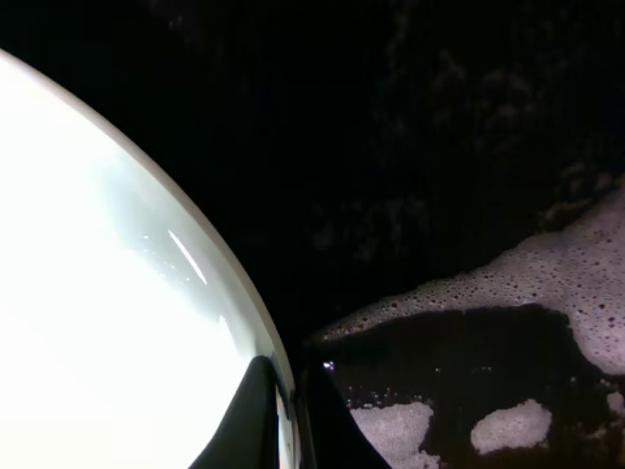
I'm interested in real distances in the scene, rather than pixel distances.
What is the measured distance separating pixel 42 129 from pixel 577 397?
0.13 metres

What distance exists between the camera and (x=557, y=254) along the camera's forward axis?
0.304 feet

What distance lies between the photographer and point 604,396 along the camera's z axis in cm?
10.7

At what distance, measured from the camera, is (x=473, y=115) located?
82 millimetres

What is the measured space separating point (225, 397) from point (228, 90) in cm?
7.1

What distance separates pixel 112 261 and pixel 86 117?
0.03m

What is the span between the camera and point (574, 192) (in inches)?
3.45

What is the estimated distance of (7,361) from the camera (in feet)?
0.33

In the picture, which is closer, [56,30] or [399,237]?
[56,30]

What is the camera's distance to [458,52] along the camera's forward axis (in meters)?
0.08

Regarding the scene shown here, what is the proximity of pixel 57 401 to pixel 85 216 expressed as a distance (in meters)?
0.06

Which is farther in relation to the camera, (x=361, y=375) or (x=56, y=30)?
(x=361, y=375)

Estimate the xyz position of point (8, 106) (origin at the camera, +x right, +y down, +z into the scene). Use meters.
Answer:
(-0.057, -0.024, 0.074)

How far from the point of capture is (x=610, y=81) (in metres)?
0.08

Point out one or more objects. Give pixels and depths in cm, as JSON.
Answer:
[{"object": "sudsy tray", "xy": [487, 196], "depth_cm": 8.8}]

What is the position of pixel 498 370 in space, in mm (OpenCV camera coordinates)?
(44, 32, 105)

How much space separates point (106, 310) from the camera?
0.09 m
